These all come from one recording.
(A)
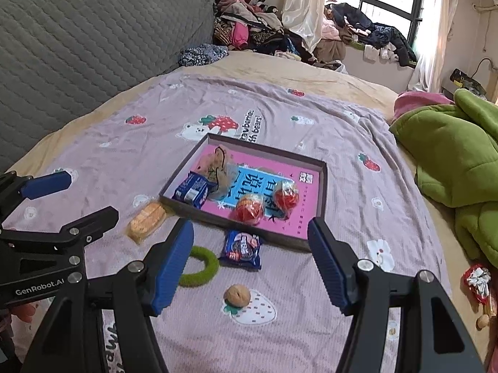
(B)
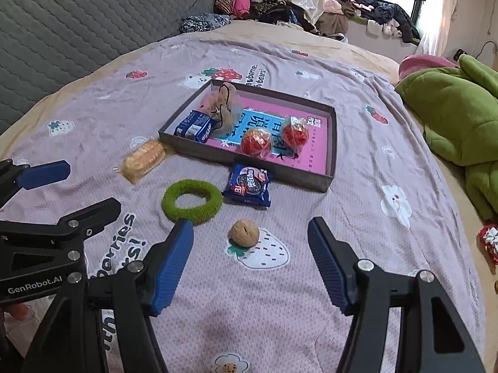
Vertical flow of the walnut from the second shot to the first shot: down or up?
down

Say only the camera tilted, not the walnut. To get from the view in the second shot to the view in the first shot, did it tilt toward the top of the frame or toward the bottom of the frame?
toward the top of the frame

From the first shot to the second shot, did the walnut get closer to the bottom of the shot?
no

